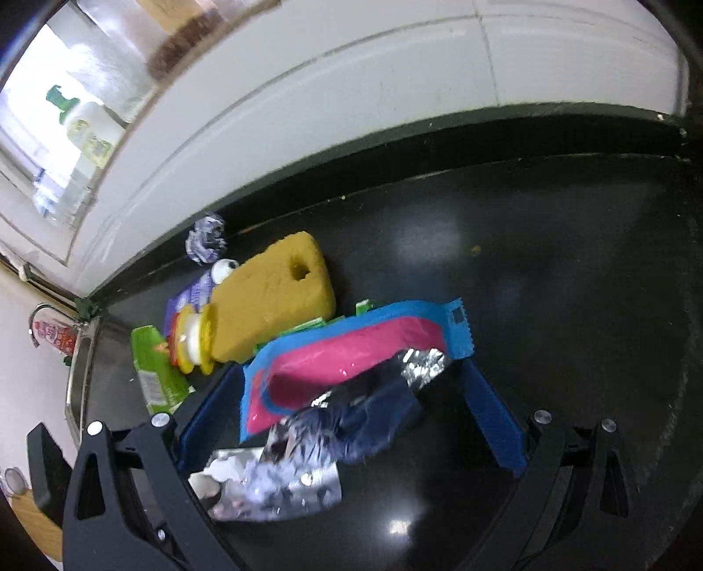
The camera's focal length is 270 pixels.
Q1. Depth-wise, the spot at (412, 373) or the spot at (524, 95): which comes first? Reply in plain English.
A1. The spot at (412, 373) is in front.

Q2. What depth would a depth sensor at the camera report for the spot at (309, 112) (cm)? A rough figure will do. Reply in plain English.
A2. 16 centimeters, roughly.

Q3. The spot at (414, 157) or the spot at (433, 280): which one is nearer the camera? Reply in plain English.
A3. The nearer one is the spot at (433, 280).

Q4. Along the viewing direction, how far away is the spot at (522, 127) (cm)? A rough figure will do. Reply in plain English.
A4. It's about 14 centimeters away.

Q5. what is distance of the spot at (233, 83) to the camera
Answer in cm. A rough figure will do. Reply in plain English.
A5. The depth is 14 centimeters.

